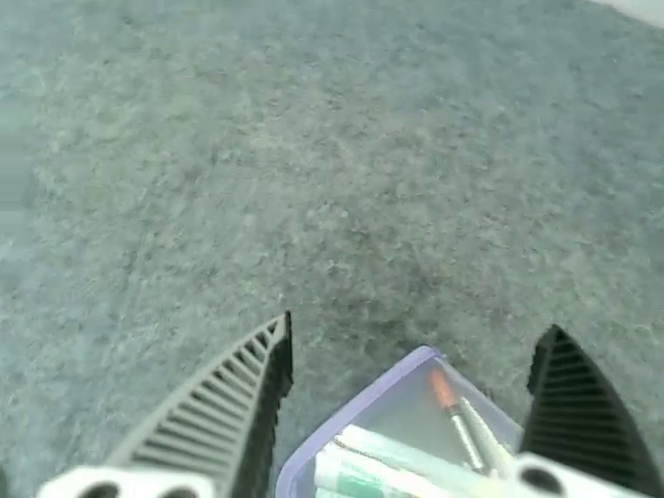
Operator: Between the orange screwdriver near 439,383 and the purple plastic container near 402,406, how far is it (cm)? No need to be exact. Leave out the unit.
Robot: 3
